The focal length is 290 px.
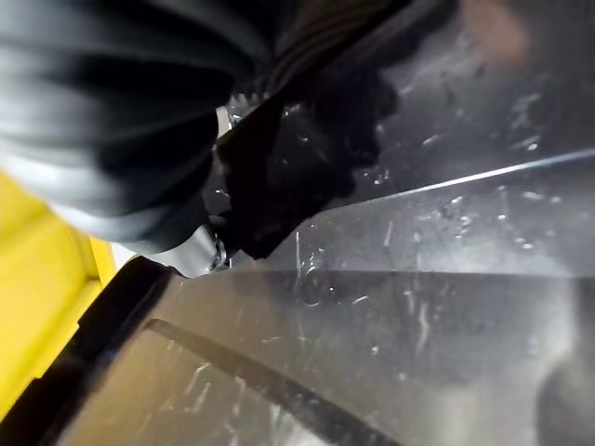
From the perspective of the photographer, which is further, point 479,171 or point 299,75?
point 299,75

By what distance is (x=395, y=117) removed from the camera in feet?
0.262

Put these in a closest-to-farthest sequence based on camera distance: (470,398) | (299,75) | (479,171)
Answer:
(470,398) < (479,171) < (299,75)

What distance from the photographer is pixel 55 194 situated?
6.1 cm

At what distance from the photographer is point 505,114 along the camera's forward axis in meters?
0.068

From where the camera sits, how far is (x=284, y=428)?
0.068 m

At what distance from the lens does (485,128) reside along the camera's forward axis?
7.1 centimetres

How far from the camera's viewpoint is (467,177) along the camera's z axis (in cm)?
7.7

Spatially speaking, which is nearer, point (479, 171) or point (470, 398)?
point (470, 398)

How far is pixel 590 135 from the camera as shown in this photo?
0.061 meters

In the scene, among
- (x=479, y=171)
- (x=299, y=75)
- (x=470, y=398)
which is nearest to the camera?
(x=470, y=398)

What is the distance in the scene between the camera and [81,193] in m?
0.060

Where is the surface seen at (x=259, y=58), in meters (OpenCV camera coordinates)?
(-0.005, -0.038, 0.063)

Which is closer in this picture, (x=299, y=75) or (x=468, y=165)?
(x=468, y=165)

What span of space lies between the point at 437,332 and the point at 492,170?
0.043 metres

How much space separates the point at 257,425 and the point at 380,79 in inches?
3.76

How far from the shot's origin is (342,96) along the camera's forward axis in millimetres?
94

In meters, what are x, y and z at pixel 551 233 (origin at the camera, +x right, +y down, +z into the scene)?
(0.051, -0.001, 0.055)

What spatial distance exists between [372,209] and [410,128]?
0.025 meters

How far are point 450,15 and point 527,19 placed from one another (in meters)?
0.016

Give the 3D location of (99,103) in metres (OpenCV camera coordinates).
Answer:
(-0.030, -0.022, 0.048)

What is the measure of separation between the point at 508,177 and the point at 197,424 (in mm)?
104
